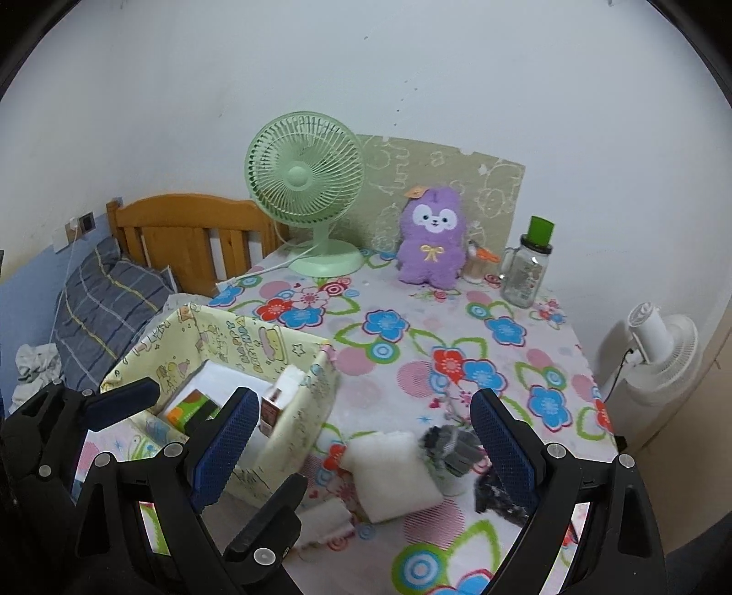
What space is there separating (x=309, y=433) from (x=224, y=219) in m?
0.696

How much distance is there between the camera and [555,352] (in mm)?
413

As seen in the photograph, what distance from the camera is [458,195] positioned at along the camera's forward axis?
0.562 meters

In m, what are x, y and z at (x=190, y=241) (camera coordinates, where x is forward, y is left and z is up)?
(0.786, 0.578, 0.240)

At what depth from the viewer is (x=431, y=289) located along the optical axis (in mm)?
554

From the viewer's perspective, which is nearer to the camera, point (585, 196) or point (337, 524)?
point (337, 524)

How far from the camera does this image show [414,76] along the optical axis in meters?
0.439

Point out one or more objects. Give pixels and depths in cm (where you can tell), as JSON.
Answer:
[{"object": "flowered tablecloth", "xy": [458, 330], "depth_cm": 45.1}, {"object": "green packet", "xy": [190, 408], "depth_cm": 24.8}, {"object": "small white roll", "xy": [327, 517], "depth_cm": 19.4}, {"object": "purple plush", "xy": [430, 238], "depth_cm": 52.8}, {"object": "pale yellow fabric box", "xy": [215, 339], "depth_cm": 30.6}, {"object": "white floor fan", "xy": [659, 353]}]

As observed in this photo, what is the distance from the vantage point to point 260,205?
18.59 inches

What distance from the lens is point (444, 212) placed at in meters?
0.536

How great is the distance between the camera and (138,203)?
0.752 meters

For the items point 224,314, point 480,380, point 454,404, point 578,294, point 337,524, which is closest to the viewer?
point 337,524

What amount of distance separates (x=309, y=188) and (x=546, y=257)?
0.458 m

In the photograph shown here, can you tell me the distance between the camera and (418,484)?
0.730 ft

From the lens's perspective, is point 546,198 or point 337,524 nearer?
point 337,524

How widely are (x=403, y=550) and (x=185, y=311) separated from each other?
344 mm

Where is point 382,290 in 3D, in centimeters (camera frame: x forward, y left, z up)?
(53.8, -3.5, 4.4)

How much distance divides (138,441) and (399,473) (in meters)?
0.299
